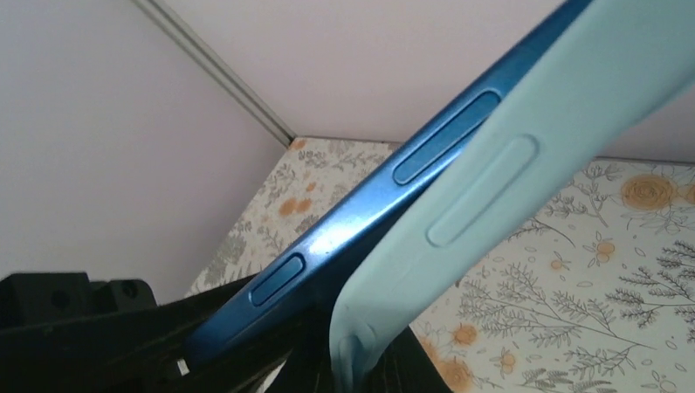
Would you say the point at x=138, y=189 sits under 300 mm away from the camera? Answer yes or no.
no
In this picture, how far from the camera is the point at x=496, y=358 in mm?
328 mm
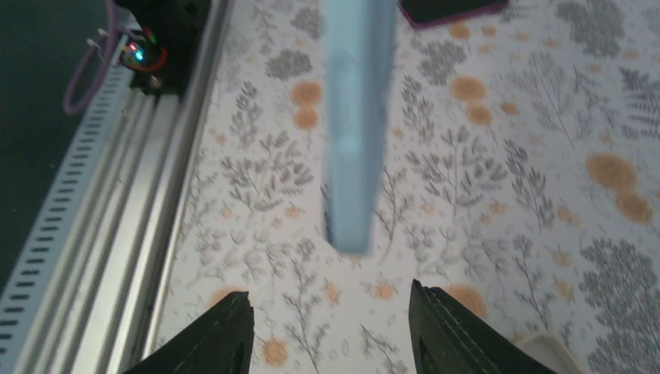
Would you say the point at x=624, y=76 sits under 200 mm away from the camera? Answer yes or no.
no
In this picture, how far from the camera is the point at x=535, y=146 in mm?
362 mm
